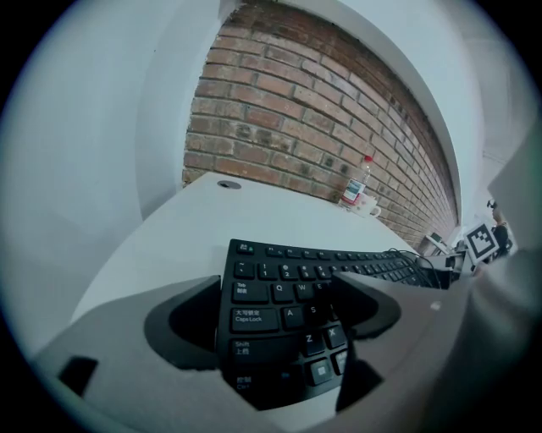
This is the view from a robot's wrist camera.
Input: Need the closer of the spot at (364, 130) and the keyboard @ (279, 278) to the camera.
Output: keyboard @ (279, 278)
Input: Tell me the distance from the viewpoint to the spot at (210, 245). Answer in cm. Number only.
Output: 14.4
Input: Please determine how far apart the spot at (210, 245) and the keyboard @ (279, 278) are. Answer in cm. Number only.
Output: 9.3
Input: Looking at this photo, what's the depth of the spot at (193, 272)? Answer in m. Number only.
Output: 0.107
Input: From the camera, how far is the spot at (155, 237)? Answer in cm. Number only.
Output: 12.1
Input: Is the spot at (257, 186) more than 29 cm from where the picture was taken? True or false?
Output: true
